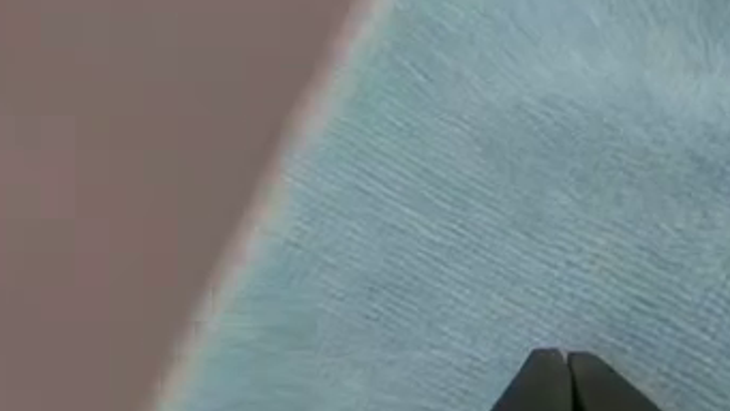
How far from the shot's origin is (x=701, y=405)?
10.9 centimetres

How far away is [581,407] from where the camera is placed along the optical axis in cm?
7.8

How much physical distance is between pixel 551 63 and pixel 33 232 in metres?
0.155

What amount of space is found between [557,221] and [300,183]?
0.065 metres

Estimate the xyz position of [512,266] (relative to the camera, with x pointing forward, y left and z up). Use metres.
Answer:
(0.136, -0.030, -0.012)

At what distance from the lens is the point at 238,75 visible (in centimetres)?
19.6

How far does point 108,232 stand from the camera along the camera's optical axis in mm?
201

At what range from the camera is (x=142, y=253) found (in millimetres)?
192

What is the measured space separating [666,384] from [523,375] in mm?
39

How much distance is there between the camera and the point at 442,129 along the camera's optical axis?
0.155 meters

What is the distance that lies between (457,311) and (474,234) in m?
0.017

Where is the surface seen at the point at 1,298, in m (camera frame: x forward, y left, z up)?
(0.214, 0.101, -0.027)

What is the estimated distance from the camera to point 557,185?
137 millimetres

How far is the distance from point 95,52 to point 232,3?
5.1cm

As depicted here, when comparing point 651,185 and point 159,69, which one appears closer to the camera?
point 651,185

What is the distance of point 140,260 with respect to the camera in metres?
0.191

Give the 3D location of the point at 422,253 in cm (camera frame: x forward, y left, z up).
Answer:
(14.8, -1.3, -1.0)

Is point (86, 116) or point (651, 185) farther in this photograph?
point (86, 116)

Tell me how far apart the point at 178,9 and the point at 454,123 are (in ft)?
0.340

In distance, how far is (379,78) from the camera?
0.555ft
